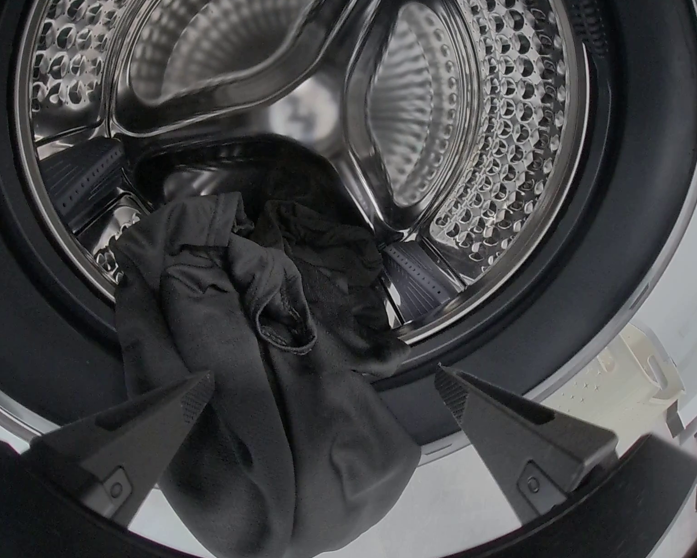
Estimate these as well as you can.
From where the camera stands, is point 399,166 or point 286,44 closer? Of point 399,166 and point 286,44, the one in front from the camera's view is point 286,44.
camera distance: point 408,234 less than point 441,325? No
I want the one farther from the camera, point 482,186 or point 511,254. In this photo, of point 482,186 and point 511,254, the more distant one is point 482,186.
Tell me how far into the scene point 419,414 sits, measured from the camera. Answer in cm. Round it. Point 419,414 appears at a camera distance of 14 cm.
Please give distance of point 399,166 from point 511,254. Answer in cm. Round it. Straight-line distance, point 399,166 to point 511,254: 22 cm.
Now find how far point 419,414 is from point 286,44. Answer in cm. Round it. A string stretched from point 286,44 to point 419,414 would measure 34 cm.
